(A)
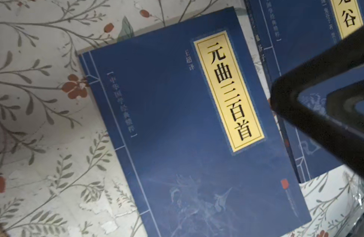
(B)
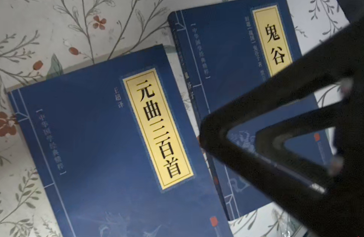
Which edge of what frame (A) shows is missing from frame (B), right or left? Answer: left
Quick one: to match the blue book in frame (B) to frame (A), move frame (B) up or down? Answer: up
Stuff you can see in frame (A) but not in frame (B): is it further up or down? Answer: down
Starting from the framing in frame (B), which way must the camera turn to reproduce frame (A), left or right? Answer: left
